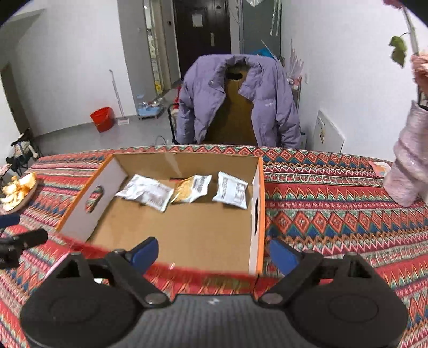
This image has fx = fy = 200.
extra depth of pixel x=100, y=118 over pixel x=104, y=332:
230.0 cm
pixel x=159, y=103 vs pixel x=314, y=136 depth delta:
137.1 cm
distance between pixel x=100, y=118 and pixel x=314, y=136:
264.9 cm
